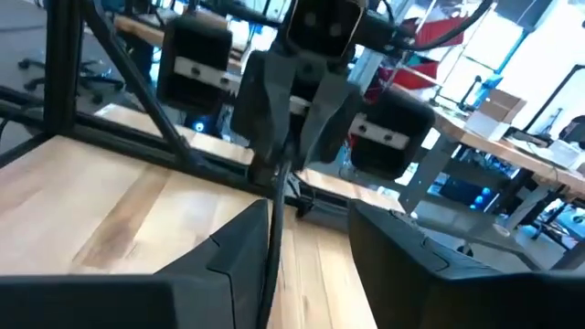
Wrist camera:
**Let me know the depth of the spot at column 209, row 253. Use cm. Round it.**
It's about 6 cm away.

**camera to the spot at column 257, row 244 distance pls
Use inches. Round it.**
Approximately 3 in.

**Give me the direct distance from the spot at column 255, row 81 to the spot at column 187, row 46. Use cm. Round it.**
I'd say 6 cm.

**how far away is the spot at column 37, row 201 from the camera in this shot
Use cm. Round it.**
Close to 38 cm.

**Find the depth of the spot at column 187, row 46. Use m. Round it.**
It's about 0.20 m away.

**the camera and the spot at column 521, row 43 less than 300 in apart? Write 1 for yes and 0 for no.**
1

